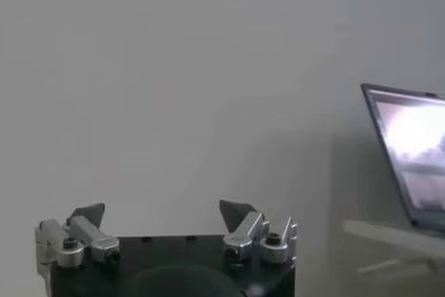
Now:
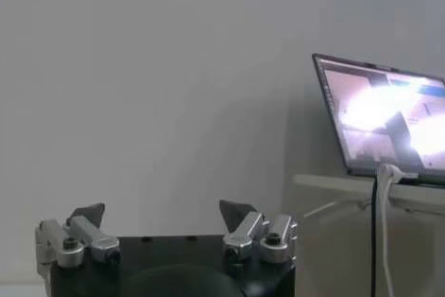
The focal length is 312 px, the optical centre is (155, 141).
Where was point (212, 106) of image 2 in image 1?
[247, 140]
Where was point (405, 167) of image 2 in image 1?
out of view
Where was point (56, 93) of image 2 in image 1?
[81, 127]
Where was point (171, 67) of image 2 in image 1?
[203, 99]
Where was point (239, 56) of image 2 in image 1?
[277, 86]
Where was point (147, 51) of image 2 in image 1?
[178, 82]
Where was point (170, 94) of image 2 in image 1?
[202, 127]
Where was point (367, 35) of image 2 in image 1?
[423, 60]
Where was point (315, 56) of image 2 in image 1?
[364, 86]
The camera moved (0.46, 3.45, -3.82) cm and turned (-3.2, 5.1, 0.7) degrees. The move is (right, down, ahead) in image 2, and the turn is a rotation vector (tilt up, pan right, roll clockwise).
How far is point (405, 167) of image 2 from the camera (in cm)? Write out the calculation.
In image 1: out of view, so can't triangulate
Depth by eye ~ 53.6 cm
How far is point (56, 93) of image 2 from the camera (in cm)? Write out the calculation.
In image 1: (81, 127)
Lens distortion: small
Corrected for the turn = (81, 127) rotated by (3.2, -5.1, -0.7) degrees = (50, 110)
Shift in y = 110 - 93 = 17 px
Pixels from centre = 110 - 141 = -31 px
Depth = (focal length * move down - pixels from centre * move ahead) / shift = (312 * 3.45 - (-31) * (-3.82)) / 17 = (1076.4 - 118.42) / 17 = 957.98 / 17 = 56.4 cm
